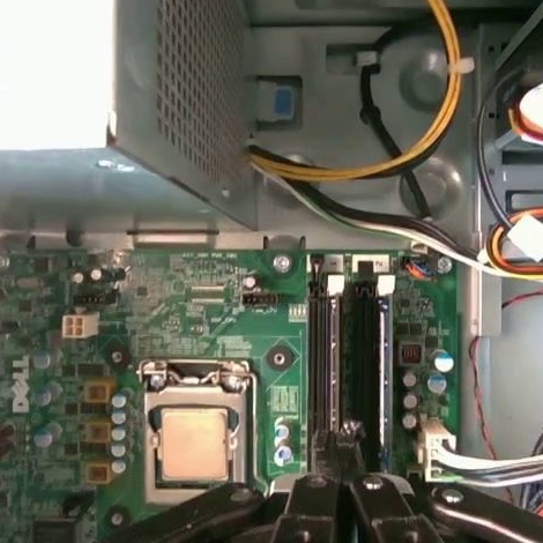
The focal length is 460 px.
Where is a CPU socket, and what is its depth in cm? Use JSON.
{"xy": [196, 407], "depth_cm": 20.4}
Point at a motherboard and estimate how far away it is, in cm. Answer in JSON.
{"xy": [127, 381], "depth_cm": 20.9}
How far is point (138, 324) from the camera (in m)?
0.21
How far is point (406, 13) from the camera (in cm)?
20.6
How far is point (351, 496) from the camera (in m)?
0.11
